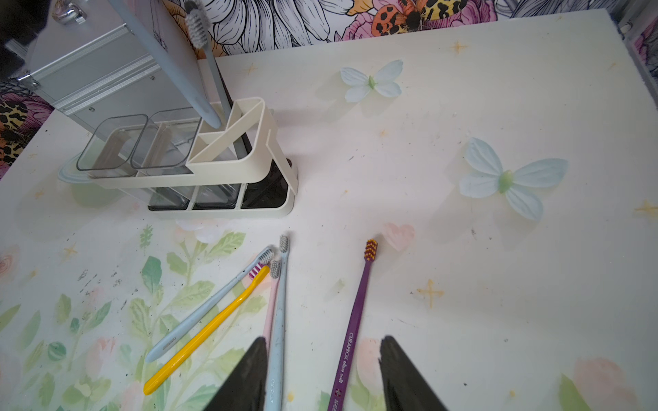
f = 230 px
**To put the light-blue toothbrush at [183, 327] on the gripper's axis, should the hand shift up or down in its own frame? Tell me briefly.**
The gripper should go down.

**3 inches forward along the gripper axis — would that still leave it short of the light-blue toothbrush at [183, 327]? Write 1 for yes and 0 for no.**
1

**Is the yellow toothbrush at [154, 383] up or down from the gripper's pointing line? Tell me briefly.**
Shift down.

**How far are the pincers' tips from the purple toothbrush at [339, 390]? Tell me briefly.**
I estimate 6.5 inches.

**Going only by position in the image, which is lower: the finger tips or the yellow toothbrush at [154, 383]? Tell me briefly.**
The yellow toothbrush at [154, 383] is lower in the image.

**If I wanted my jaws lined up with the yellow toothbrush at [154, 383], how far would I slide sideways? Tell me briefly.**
7.4 inches left or so.

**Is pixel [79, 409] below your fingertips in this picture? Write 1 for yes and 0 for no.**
1.

